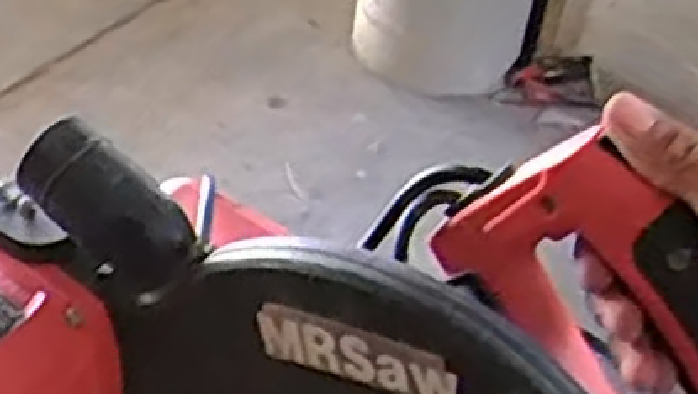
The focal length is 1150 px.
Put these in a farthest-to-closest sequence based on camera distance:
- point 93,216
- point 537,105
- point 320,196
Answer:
point 537,105 → point 320,196 → point 93,216

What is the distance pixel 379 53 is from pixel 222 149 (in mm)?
193

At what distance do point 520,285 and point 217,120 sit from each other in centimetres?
62.5

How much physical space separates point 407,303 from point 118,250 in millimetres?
147

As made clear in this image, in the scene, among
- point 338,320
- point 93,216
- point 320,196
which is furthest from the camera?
point 320,196

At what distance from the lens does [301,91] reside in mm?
1122

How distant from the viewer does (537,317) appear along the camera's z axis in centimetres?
51.0

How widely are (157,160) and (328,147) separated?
16.0 centimetres

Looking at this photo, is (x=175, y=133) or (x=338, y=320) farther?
(x=175, y=133)

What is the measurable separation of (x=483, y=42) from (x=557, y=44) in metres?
0.091

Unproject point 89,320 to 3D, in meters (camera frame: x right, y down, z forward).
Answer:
(-0.117, 0.056, 0.511)

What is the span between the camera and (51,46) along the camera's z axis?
1140 mm

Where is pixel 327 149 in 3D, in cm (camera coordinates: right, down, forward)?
(-2.1, -4.5, 107.0)

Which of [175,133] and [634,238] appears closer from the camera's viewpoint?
[634,238]

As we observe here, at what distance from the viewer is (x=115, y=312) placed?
516 millimetres

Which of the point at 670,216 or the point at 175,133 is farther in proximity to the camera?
the point at 175,133

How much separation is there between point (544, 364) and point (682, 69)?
871 mm

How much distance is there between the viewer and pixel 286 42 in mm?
1193

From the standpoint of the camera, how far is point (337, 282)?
1.385 feet

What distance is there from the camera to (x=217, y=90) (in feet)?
3.665

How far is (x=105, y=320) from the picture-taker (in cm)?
51.4

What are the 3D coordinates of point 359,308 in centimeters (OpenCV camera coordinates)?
(0.3, 4.1, 42.2)

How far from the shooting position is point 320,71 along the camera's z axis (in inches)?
45.56
